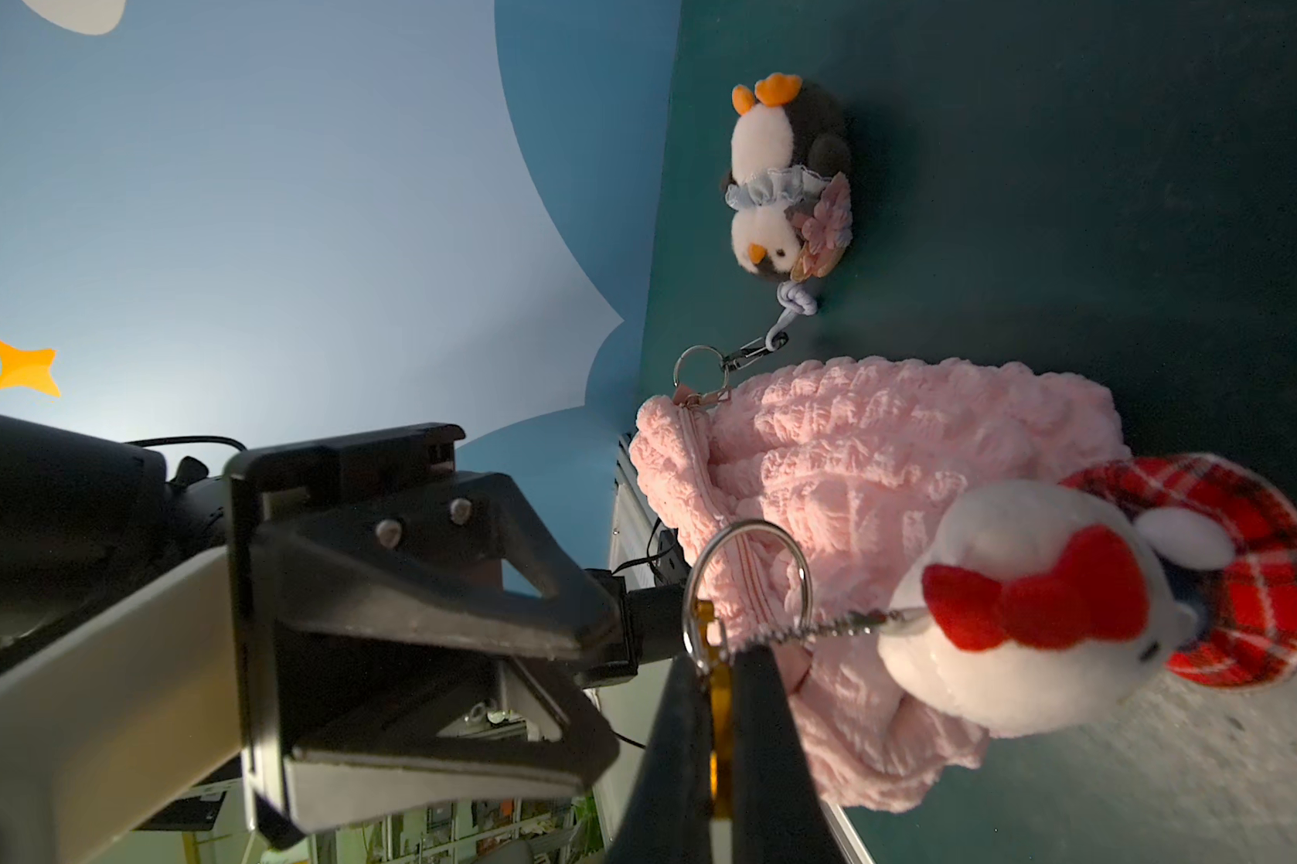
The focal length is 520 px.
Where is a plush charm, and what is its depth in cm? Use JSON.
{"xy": [790, 151], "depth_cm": 29.1}
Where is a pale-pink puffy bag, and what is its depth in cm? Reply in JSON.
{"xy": [842, 450], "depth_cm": 22.6}
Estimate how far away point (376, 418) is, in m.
0.68
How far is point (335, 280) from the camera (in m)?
0.60
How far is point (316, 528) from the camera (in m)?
0.12
